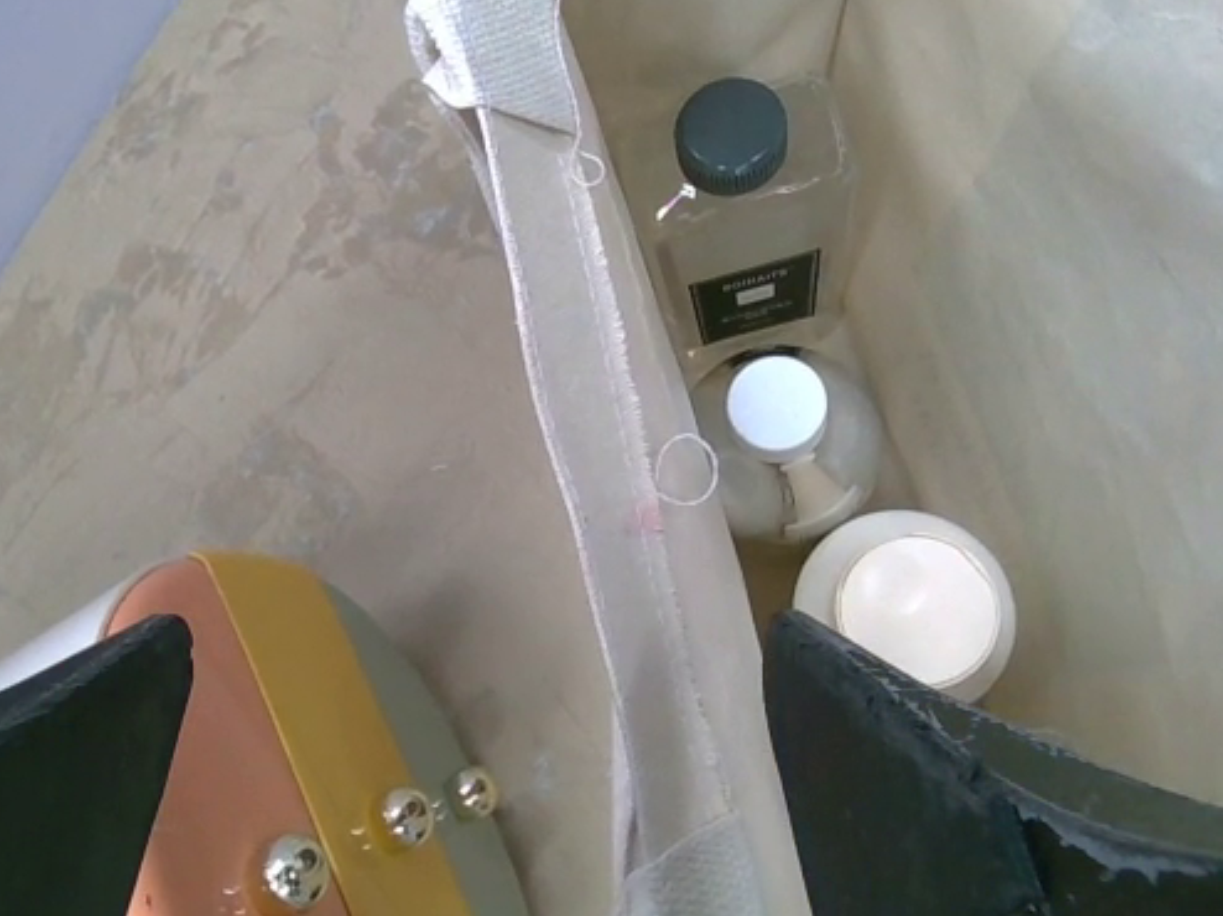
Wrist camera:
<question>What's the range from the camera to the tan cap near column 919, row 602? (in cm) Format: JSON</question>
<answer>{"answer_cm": 28.8}</answer>
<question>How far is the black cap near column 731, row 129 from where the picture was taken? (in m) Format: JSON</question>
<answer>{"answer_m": 0.305}</answer>
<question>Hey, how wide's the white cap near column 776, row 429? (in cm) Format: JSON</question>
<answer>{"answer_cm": 3.1}</answer>
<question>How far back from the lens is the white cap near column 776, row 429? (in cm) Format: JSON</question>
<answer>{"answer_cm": 29.6}</answer>
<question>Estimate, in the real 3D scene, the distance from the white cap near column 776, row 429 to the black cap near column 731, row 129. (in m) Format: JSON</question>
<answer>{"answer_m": 0.097}</answer>
